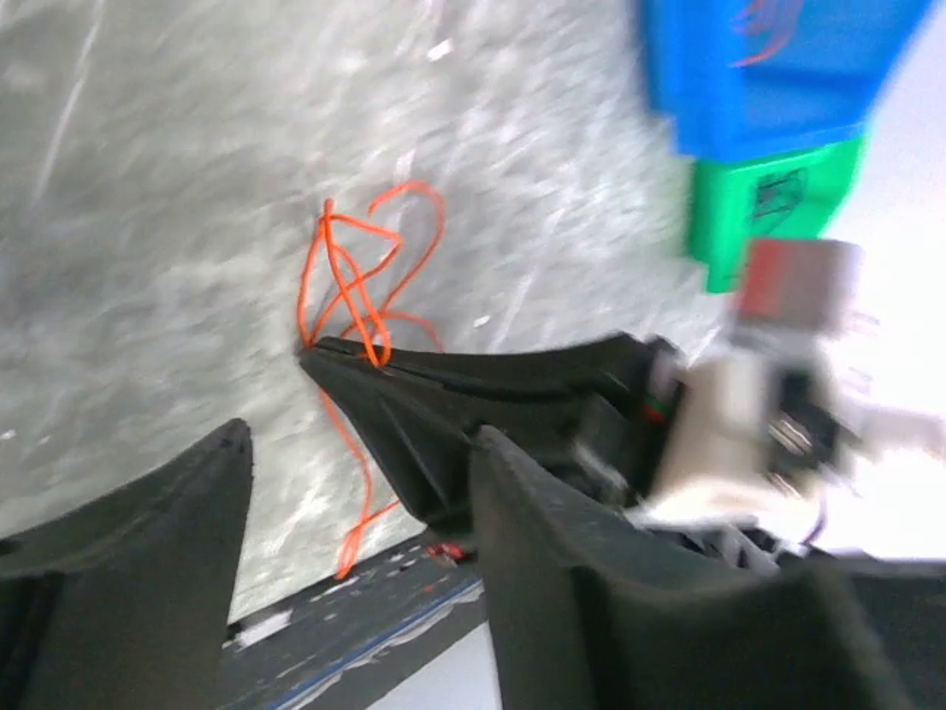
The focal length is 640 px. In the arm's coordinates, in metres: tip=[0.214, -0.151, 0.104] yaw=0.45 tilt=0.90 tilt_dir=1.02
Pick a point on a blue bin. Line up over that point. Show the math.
Blue bin: pixel (784, 104)
Spot straight below the gripper: (157, 322)
Gap right in the image ≈ 0.347 m
Gap up in the image ≈ 0.057 m
Image right, in the arm's axes = (cos(yaw), sin(yaw)) = (cos(0.45), sin(0.45)) = (0.900, 0.435)
Image up, in the arm's axes = (-sin(yaw), cos(yaw)) = (-0.435, 0.900)
Move = gap right × image right + gap up × image up = 0.347 × (0.900, 0.435) + 0.057 × (-0.435, 0.900) = (0.288, 0.202) m
New position = tip + move = (0.214, -0.151) + (0.288, 0.202) = (0.502, 0.051) m
Length of the move = √(0.288² + 0.202²) = 0.352 m
Lined up to begin with (within 0.02 m)? 0.352 ≥ 0.02, so no
